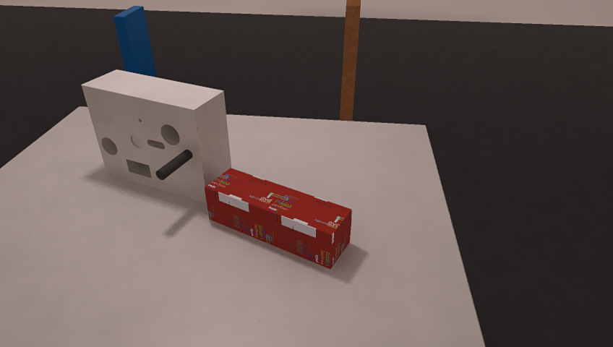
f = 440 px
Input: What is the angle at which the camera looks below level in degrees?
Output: 33
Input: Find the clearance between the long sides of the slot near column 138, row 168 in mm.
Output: 25
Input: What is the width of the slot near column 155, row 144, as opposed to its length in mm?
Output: 12
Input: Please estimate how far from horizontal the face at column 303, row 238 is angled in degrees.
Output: 90
